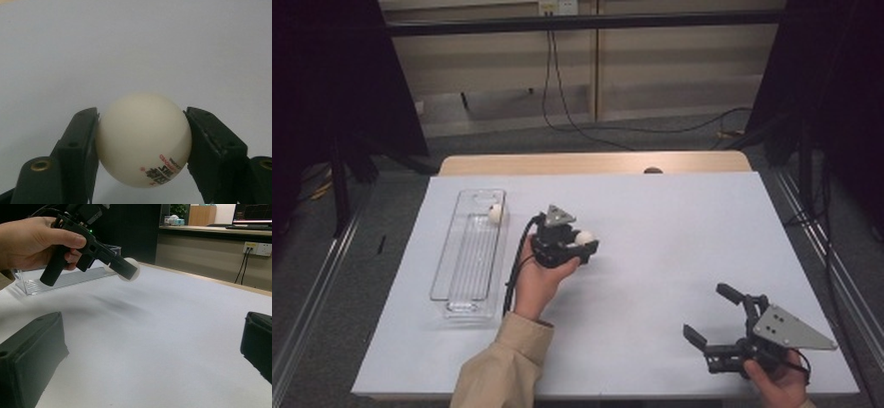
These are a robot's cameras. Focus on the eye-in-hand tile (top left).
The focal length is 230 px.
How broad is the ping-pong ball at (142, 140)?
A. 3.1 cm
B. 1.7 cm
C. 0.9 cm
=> A
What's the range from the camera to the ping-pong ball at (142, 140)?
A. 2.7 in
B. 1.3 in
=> A
